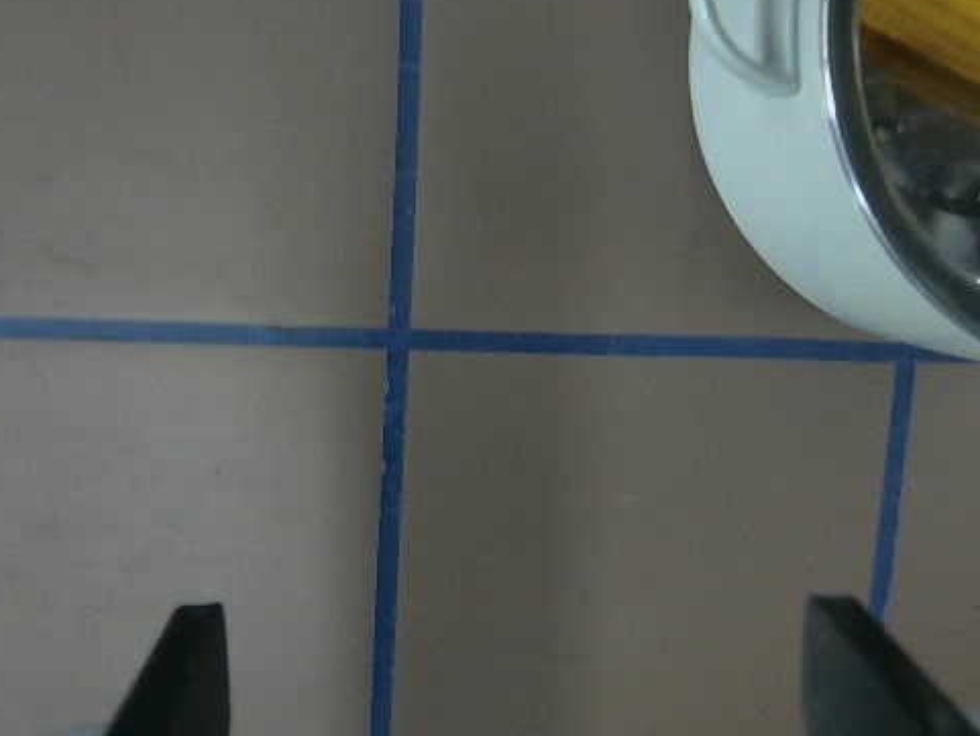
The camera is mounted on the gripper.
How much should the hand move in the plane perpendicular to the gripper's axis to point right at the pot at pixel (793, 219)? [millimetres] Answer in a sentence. In the wrist camera view, aligning the jaws with the pot at pixel (793, 219) takes a move of 117 millimeters right and 61 millimeters up.
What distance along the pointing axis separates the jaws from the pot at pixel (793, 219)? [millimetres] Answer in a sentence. In the gripper's forward direction, the gap from the tips to the pot at pixel (793, 219) measures 186 millimeters.
